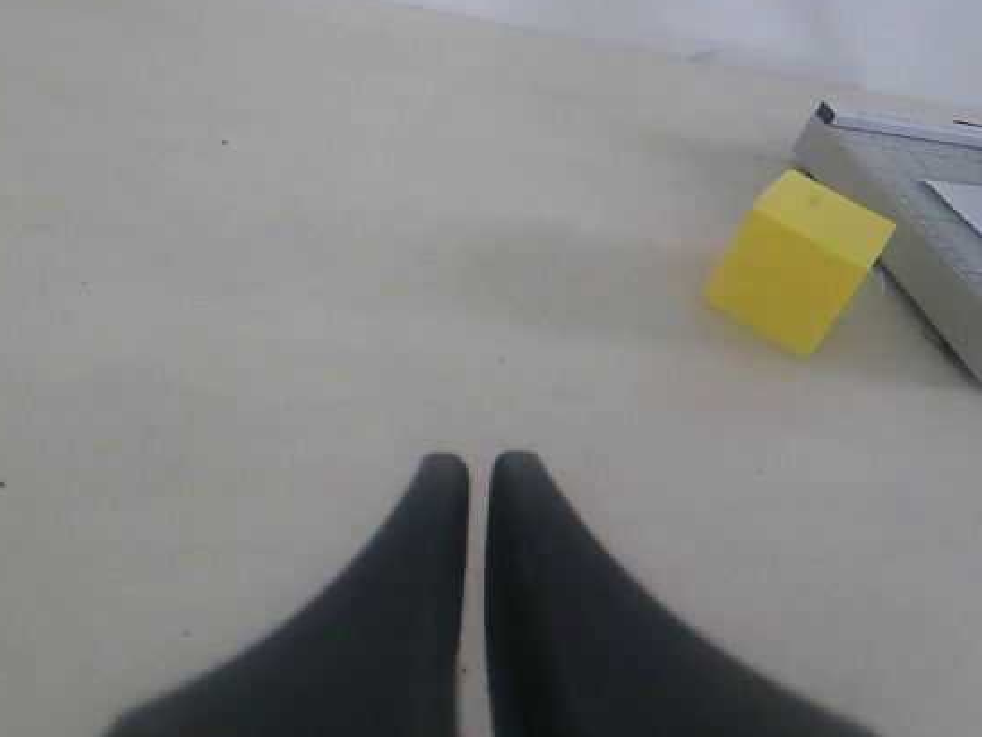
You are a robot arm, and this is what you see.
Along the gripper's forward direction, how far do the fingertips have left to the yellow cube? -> In the pointing direction, the distance still to close between the jaws and the yellow cube is 0.294 metres.
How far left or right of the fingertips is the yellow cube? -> The side-to-side move that centers the gripper on the yellow cube is 0.144 metres right.
